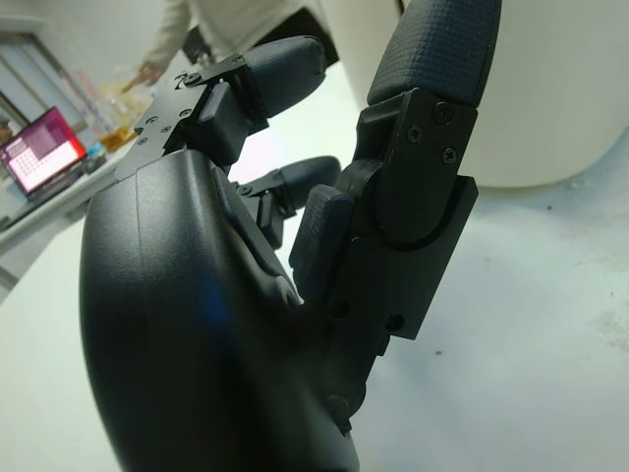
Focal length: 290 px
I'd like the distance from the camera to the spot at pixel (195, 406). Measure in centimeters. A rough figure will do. 5 centimeters
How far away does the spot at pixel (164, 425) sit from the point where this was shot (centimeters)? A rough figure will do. 5 centimeters
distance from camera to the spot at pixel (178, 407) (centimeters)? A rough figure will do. 5 centimeters
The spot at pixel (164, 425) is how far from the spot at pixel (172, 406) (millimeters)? 3 millimeters
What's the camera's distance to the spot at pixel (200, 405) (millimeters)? 46 millimeters
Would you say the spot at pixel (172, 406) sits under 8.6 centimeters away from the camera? yes
